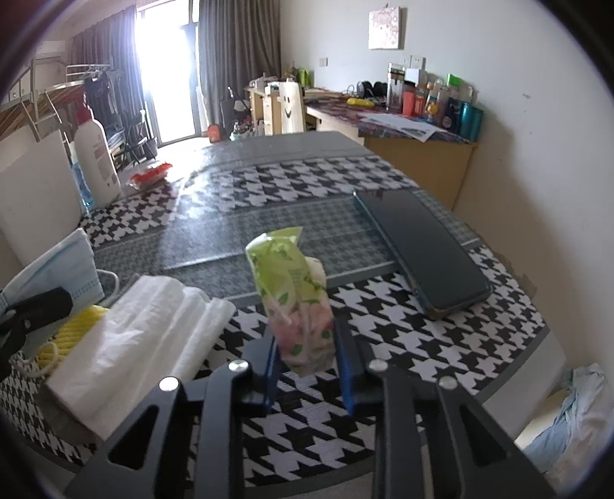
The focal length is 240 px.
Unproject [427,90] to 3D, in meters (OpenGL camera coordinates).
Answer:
(0.529, 0.757, -0.732)

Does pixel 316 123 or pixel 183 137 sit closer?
pixel 316 123

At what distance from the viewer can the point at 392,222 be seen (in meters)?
0.21

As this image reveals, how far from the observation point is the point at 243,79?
2621 mm

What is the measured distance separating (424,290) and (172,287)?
179 mm

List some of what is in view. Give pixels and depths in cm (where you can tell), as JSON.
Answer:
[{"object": "folded white paper towel", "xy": [146, 326], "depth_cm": 11.0}, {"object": "mask", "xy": [58, 265]}, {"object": "dark phone", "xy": [422, 246], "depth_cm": 19.0}]

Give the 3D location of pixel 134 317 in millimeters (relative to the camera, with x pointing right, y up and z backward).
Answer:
(-107, -34, -114)

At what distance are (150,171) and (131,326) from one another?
29.3 centimetres

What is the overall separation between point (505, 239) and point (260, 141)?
92.9cm

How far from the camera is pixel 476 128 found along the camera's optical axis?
62.8 cm

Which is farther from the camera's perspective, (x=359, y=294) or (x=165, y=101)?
(x=165, y=101)

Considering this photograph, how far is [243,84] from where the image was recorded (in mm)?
2671

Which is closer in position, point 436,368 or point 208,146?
point 436,368

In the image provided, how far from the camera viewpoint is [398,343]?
0.14 m

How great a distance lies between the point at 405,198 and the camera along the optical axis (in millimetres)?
247

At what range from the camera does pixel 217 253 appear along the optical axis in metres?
0.20

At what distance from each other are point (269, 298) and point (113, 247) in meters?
0.23

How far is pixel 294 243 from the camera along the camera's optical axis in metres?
0.13
